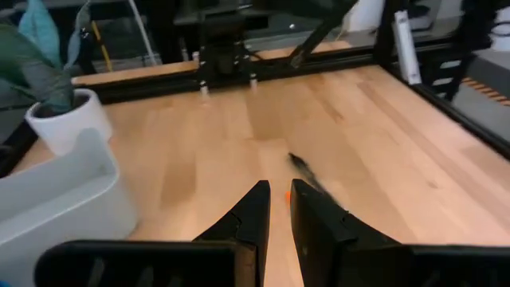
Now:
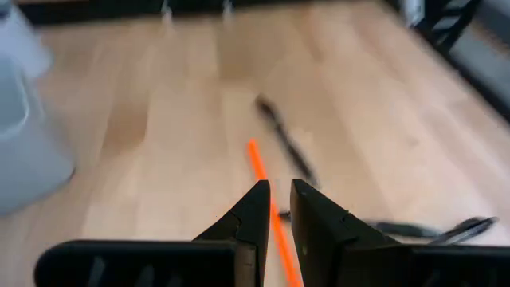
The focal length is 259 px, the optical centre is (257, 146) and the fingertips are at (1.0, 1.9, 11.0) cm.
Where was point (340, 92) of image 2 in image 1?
[360, 145]
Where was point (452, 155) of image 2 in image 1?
[473, 196]
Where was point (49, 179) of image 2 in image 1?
[121, 230]
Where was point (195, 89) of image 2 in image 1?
[234, 148]
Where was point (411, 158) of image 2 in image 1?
[435, 200]
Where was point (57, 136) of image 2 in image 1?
[128, 192]
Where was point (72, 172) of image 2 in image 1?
[136, 224]
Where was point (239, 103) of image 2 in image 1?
[273, 158]
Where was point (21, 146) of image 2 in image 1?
[104, 202]
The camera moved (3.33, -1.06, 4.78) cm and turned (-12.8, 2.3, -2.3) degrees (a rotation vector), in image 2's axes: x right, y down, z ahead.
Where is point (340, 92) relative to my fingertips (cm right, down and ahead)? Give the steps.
Same point in image 1: (360, 145)
Lens distortion: small
Corrected for the turn = (360, 145) rotated by (12.8, -2.3, 2.3) degrees = (352, 91)
Parallax in x = 352 - 340 = 12 px
Pixels from centre = 352 - 257 = 95 px
Depth = (focal length * move right - pixels from centre * move ahead) / parallax = (259 * 3.33 - 95 * 4.78) / 12 = (862.47 - 454.1) / 12 = 408.37 / 12 = 34.0 cm
Right of the camera = (x - centre x) * depth / focal length = (340 - 257) * 34.0 / 259 = 10.9 cm
Down from the camera = (y - centre y) * depth / focal length = (92 - 146) * 34.0 / 259 = -7.1 cm
From the fingertips = (right, down, depth) - fingertips = (10.9, -7.1, 34.0) - (1.0, 1.9, 11.0) = (9.9, -9.0, 23.0) cm
Would closing now pinch that exact spot? no
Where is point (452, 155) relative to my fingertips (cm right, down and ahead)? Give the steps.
Same point in image 1: (473, 196)
Lens distortion: small, but there's too little parallax to triangulate reliably
Depth: about 28.0 cm
Right of the camera: about 21.4 cm
Down from the camera: about 1.0 cm
From the fingertips = (right, down, depth) - fingertips = (21.4, 1.0, 28.0) - (1.0, 1.9, 11.0) = (20.4, -0.9, 17.0) cm
Would closing now pinch that exact spot? no
